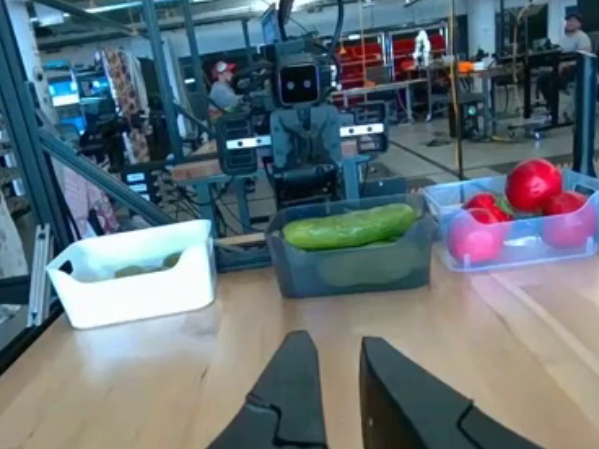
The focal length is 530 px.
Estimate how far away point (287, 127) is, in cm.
55.6
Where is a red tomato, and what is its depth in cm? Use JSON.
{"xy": [533, 181], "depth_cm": 66.8}
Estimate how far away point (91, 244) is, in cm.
73.6
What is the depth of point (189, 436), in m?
0.403
